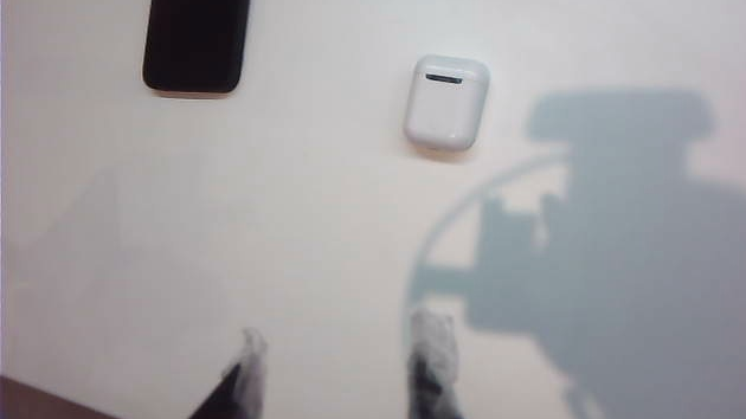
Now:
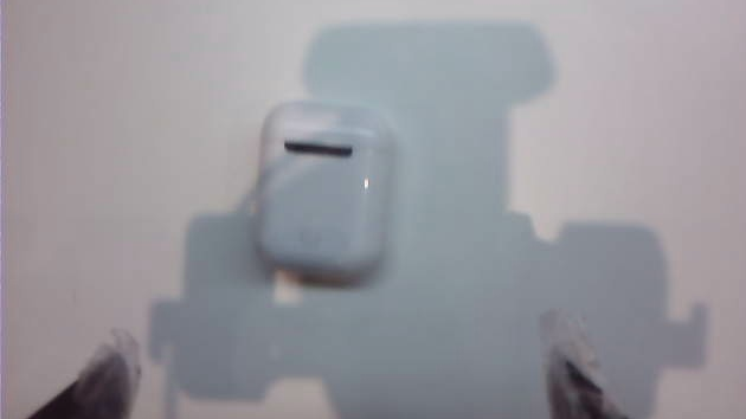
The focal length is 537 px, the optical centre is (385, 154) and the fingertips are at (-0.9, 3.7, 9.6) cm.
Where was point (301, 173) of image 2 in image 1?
[432, 91]
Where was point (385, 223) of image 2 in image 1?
[476, 124]
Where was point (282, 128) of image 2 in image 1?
[425, 67]
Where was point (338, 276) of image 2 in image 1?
[446, 153]
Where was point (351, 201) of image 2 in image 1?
[456, 108]
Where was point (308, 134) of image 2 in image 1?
[439, 71]
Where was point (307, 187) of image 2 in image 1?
[434, 99]
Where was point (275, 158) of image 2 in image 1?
[420, 82]
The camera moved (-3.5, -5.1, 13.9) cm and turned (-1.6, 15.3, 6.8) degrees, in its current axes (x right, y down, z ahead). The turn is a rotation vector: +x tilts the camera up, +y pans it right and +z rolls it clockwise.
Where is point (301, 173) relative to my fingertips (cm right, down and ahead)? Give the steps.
In image 1: (432, 91)
Lens distortion: small
Corrected for the turn = (432, 91) rotated by (1.6, -15.3, -6.8) degrees = (279, 78)
Shift in y = 78 - 173 = -95 px
Pixels from centre = 78 - 154 = -76 px
Depth = (focal length × move down - pixels from centre × move ahead) / shift = (537 × (-5.1) - (-76) × 13.9) / (-95) = (-2738.7 - (-1056.4)) / (-95) = -1682.3 / (-95) = 17.7 cm
Right of the camera = (x - centre x) × depth / focal length = (301 - 385) × 17.7 / 537 = -2.8 cm
Down from the camera = (y - centre y) × depth / focal length = (173 - 154) × 17.7 / 537 = 0.6 cm
Offset = (right, down, depth) - fingertips = (-2.8, 0.6, 17.7) - (-0.9, 3.7, 9.6) = (-1.9, -3.1, 8.1) cm
Between the fingers? no
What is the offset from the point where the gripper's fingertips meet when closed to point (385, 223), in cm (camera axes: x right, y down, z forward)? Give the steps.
In image 1: (476, 124)
Lens distortion: small
Corrected for the turn = (476, 124) rotated by (1.6, -15.3, -6.8) degrees = (327, 107)
Shift in y = 107 - 223 = -116 px
Pixels from centre = 107 - 154 = -47 px
Depth = (focal length × move down - pixels from centre × move ahead) / shift = (537 × (-5.1) - (-47) × 13.9) / (-116) = (-2738.7 - (-653.3)) / (-116) = -2085.4 / (-116) = 18.0 cm
Right of the camera = (x - centre x) × depth / focal length = (385 - 385) × 18.0 / 537 = 0.0 cm
Down from the camera = (y - centre y) × depth / focal length = (223 - 154) × 18.0 / 537 = 2.3 cm
Offset = (right, down, depth) - fingertips = (0.0, 2.3, 18.0) - (-0.9, 3.7, 9.6) = (0.9, -1.4, 8.4) cm
Between the fingers? no
